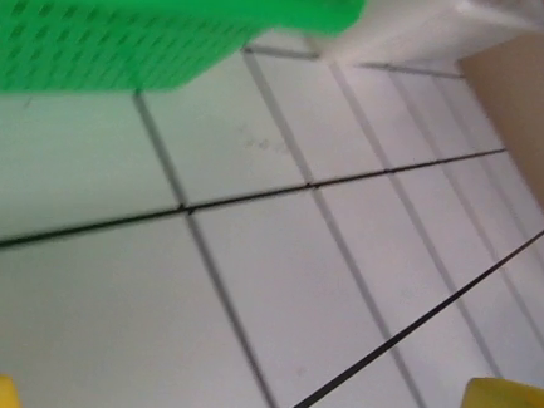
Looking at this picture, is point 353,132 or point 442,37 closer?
point 353,132

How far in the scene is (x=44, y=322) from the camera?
0.519 ft

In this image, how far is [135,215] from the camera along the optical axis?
0.668ft

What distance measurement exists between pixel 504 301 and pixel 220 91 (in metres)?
0.286

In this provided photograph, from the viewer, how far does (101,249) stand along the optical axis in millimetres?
185

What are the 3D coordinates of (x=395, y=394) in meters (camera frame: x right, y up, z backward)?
(0.065, -0.101, -0.263)

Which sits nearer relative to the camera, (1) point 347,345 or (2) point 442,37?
(1) point 347,345

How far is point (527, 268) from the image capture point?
47.5 centimetres

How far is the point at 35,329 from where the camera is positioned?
0.155 metres

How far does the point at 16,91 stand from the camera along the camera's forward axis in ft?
0.586

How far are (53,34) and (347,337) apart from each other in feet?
0.641

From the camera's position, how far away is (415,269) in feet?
1.104

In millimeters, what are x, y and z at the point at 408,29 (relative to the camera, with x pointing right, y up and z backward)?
(90, 115, -339)

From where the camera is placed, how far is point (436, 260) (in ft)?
1.190

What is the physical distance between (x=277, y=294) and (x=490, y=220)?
0.993 ft

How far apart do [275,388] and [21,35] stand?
0.165 meters

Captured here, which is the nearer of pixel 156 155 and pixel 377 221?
pixel 156 155

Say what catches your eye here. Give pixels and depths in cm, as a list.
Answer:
- bench (246,332): 21.5 cm
